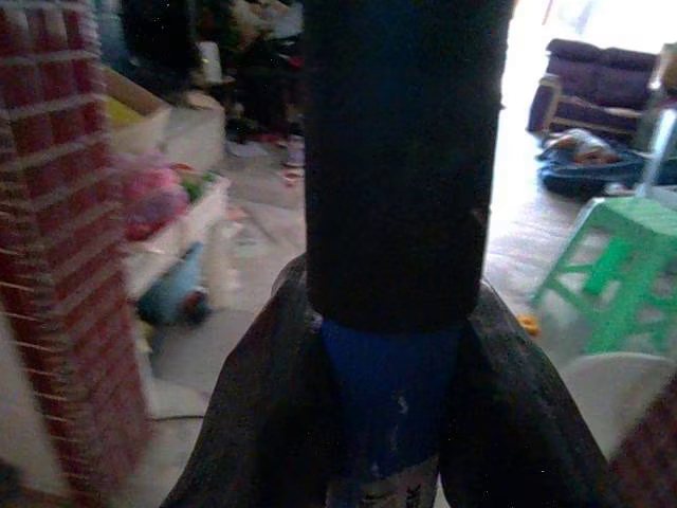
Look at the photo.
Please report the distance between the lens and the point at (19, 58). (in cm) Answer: 41.8
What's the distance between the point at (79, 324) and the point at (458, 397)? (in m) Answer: 0.644
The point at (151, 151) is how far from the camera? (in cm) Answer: 88.3
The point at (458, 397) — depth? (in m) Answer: 0.061
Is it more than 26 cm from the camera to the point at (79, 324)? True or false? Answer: true
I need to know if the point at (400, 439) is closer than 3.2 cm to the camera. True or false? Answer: false
